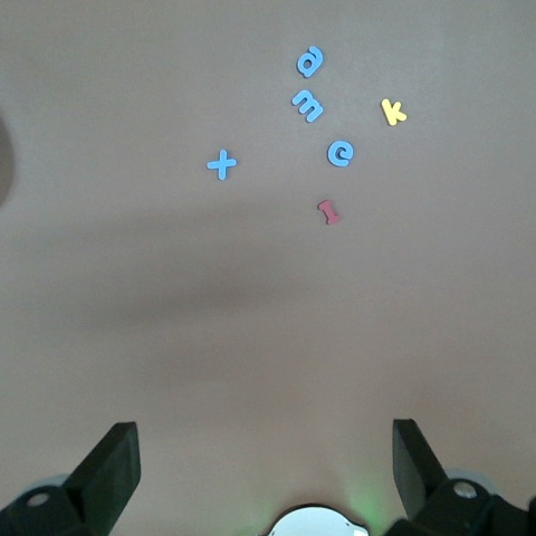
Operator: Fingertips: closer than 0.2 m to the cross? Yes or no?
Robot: No
